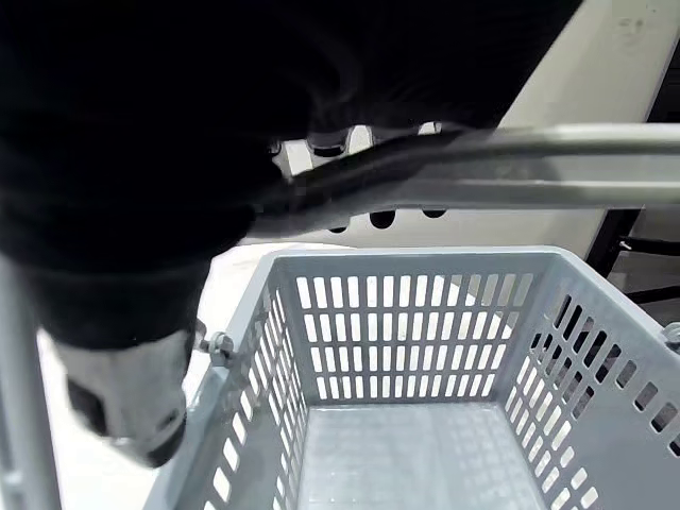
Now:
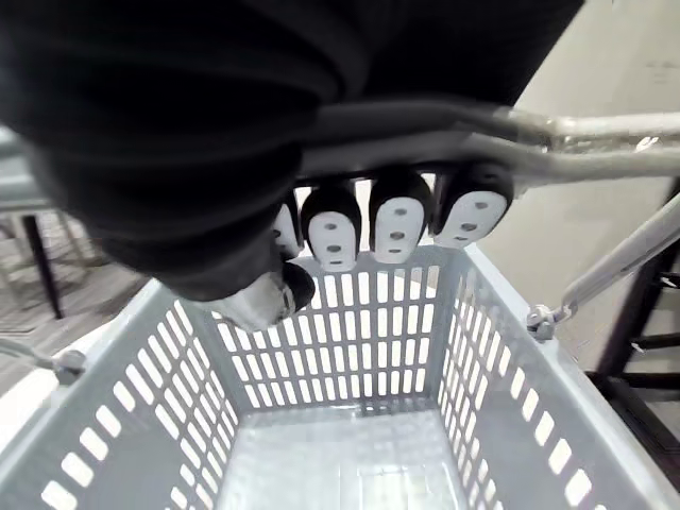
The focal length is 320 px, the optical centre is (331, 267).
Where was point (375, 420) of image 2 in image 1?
[366, 414]
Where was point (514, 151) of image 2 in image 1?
moved
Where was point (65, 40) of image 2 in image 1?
on the gripper
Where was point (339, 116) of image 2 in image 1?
moved
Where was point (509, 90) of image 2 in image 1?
on the gripper
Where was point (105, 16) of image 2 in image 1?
on the gripper
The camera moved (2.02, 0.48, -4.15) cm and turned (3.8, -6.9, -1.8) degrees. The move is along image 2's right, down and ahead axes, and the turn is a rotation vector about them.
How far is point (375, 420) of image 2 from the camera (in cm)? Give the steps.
Match in image 1: (366, 414)
Lens distortion: small
Corrected for the turn = (366, 414) rotated by (-3.8, 6.9, 1.8) degrees = (402, 446)
Shift in x = 402 − 375 = 27 px
Pixels from centre = 402 − 331 = 71 px
Depth = (focal length × move right − pixels from centre × move ahead) / shift = (320 × 2.02 − 71 × (-4.15)) / 27 = (646.4 − (-294.65)) / 27 = 941.05 / 27 = 34.9 cm
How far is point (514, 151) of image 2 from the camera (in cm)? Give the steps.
Match in image 1: it moved, so can't triangulate
Depth by eye ≈ 6.8 cm
